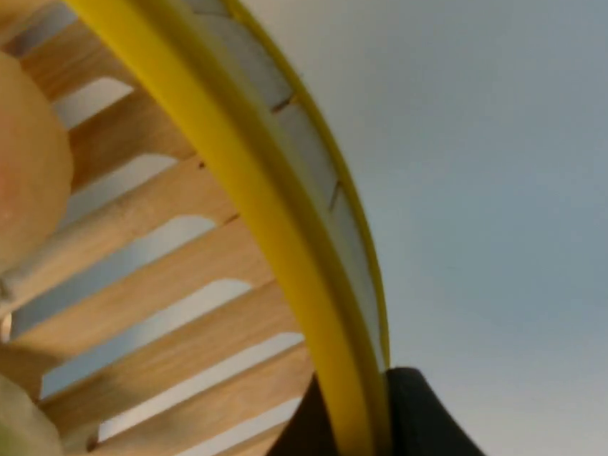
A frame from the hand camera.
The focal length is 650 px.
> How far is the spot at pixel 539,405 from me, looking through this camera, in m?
0.292m
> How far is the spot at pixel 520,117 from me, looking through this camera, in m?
0.286m
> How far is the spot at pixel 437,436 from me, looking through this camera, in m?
0.090m
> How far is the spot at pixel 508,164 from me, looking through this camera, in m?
0.289m
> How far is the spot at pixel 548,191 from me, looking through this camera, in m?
0.286m
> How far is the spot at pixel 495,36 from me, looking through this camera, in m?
0.285m
